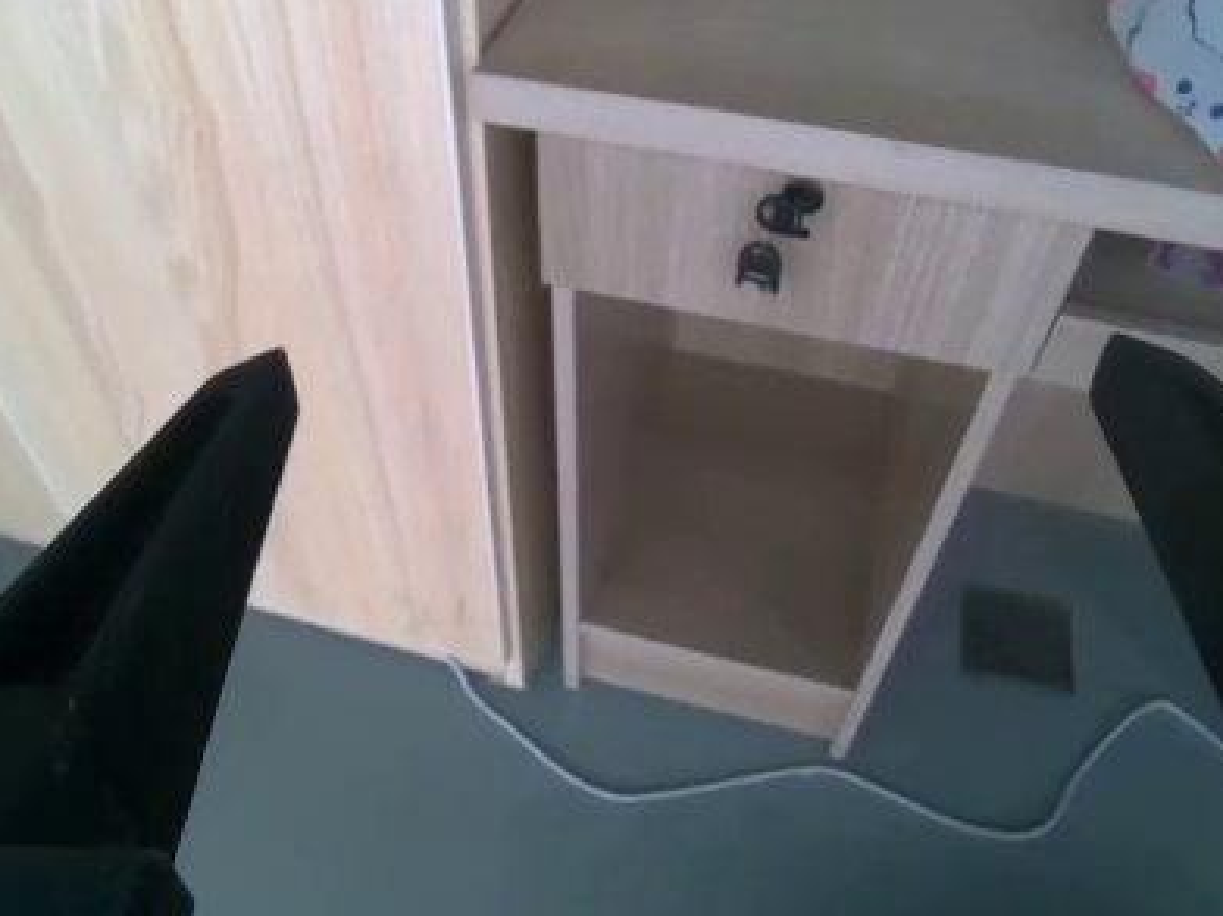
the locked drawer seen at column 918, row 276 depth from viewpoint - 53.7 centimeters
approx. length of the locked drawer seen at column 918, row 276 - 27.4 centimeters
